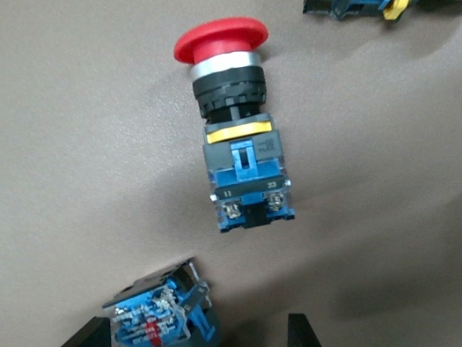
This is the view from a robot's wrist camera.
| width of the red-capped button at (216, 37) | 0.4 in. |
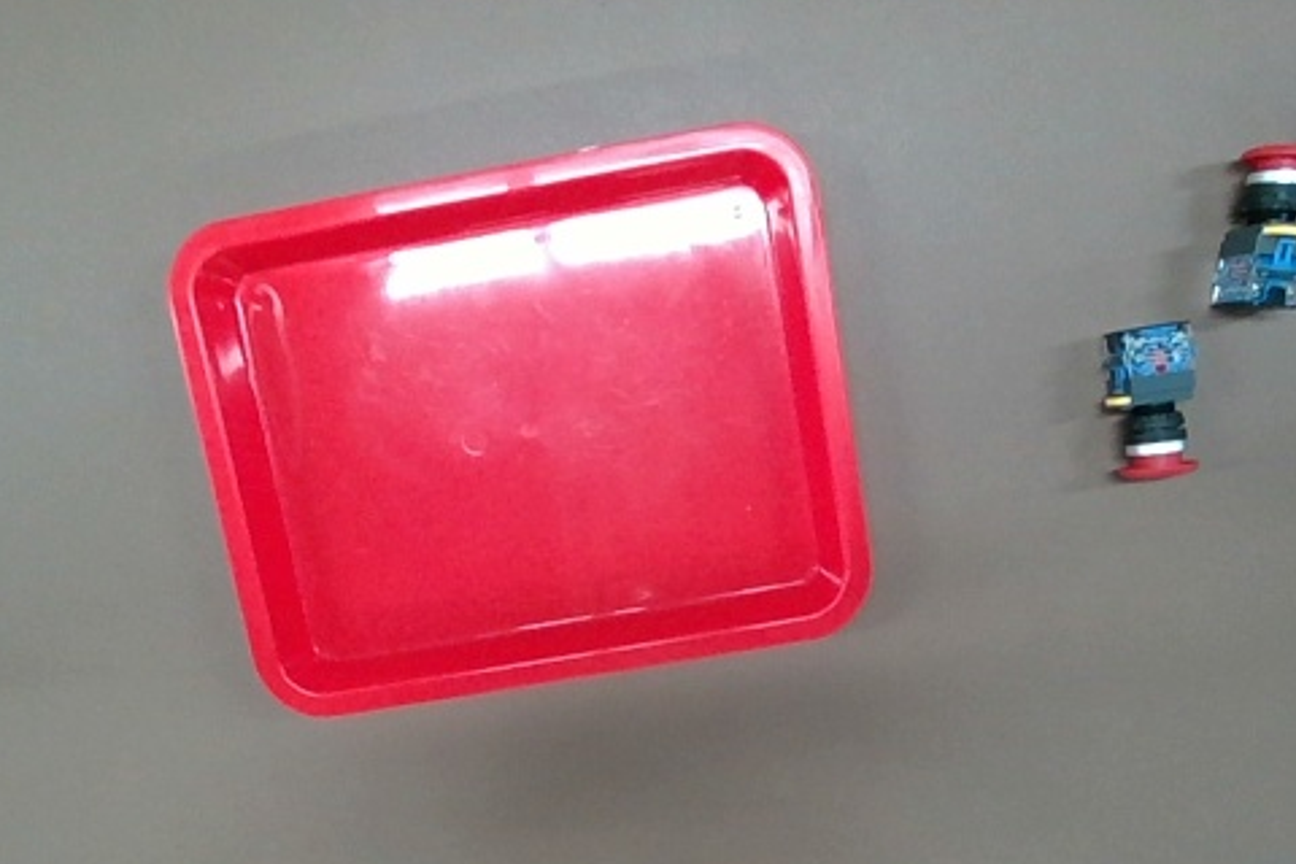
| width of the red tray at (522, 411) | 13.0 in. |
